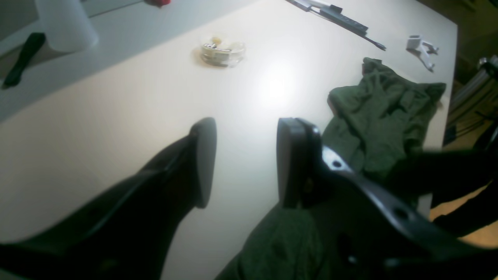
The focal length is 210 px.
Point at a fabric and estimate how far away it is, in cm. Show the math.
Location: (386, 107)
Endpoints: (329, 100), (424, 137)
Apparent span = sqrt((424 - 329)^2 + (137 - 100)^2) = 102 px
Physical span: about 18.8 cm
Distance = focal length * physical span / apparent span = 210 * 18.8 / 102 = 38.7 cm
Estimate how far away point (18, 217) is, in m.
0.235
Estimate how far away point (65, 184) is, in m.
0.264
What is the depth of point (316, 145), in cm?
8.9
